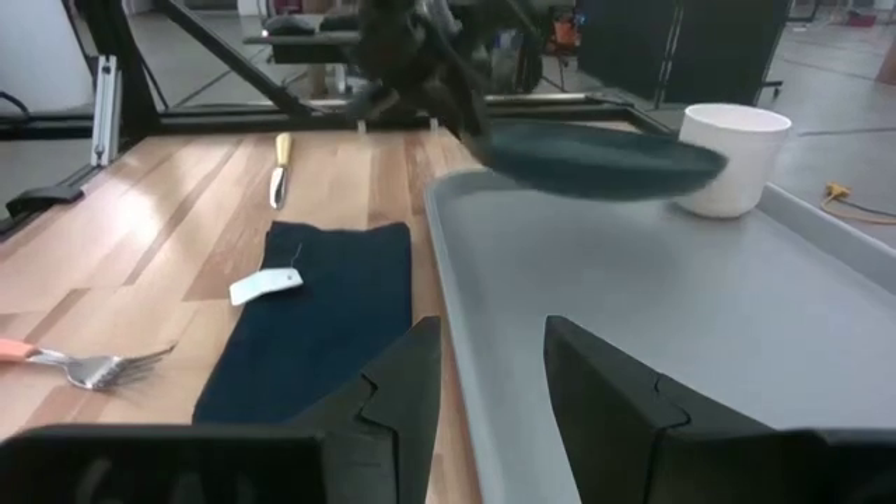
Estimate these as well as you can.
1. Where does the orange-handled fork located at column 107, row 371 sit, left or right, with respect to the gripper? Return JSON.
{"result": "left"}
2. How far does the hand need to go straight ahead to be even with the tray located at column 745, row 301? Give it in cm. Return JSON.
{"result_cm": 20.6}
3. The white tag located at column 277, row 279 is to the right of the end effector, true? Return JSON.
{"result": false}
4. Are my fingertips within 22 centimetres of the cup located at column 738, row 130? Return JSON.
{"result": false}
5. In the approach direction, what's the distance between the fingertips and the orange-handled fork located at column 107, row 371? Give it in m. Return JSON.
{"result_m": 0.132}
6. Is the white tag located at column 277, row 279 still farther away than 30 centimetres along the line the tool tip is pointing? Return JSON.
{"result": false}
